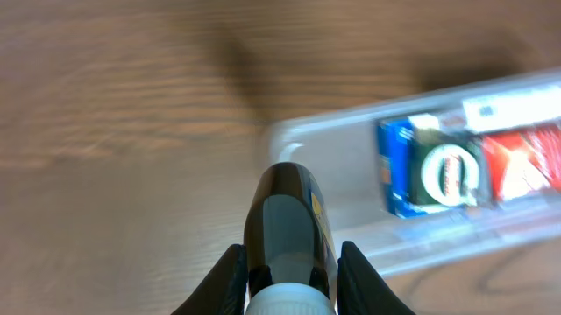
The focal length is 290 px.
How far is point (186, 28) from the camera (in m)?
0.300
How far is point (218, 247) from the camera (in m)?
0.305
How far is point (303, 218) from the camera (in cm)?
10.6
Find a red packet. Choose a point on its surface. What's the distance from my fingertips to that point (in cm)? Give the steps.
Where the fingertips would meet: pixel (279, 258), depth ≈ 9.5 cm
Red packet: pixel (522, 154), depth ≈ 26.2 cm
Forward = object depth − fingertip depth = 26.2 − 9.5 = 16.7 cm
Right of the fingertips ≈ 22.5 cm
Down from the fingertips ≈ -3.7 cm
Total distance = √(forward² + right² + down²) = √(16.7² + 22.5² + (-3.7)²) = 28.3 cm
